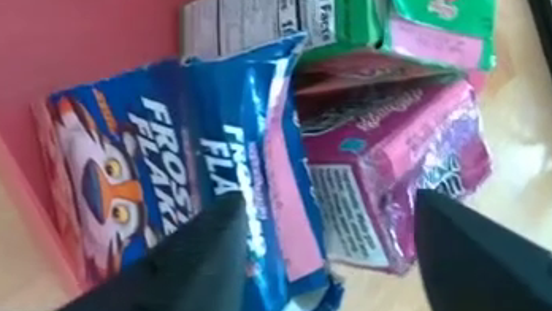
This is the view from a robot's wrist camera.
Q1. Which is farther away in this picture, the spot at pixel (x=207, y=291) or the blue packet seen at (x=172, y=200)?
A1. the blue packet seen at (x=172, y=200)

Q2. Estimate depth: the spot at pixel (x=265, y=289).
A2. 13.6 centimeters

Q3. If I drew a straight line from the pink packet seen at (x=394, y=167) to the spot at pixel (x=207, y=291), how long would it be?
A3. 9.6 centimeters

